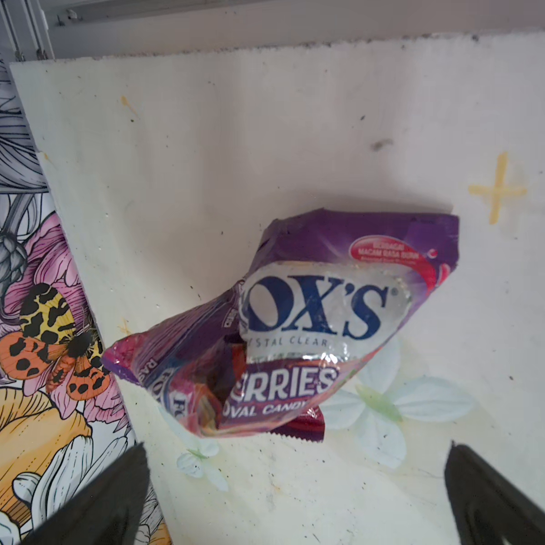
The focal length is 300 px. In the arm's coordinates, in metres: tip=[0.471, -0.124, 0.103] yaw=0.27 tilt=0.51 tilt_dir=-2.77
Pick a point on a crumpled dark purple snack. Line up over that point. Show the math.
Crumpled dark purple snack: at (323, 320)
Spot straight below the gripper: (334, 388)
Error right in the picture ~ -0.007 m
Error up in the picture ~ 0.026 m
Picture right, in the arm's axes = (cos(yaw), sin(yaw)) = (cos(0.27), sin(0.27)) = (0.964, 0.267)
Picture up, in the arm's axes = (-sin(yaw), cos(yaw)) = (-0.267, 0.964)
Move = error right * picture right + error up * picture up = -0.007 * (0.964, 0.267) + 0.026 * (-0.267, 0.964) = (-0.014, 0.023) m
Target = tip + move = (0.471, -0.124) + (-0.014, 0.023) = (0.457, -0.101) m
Distance to move = sqrt((-0.014)**2 + 0.023**2) = 0.027 m
Lined up before the move (within 0.02 m)? 0.027 >= 0.02, so no
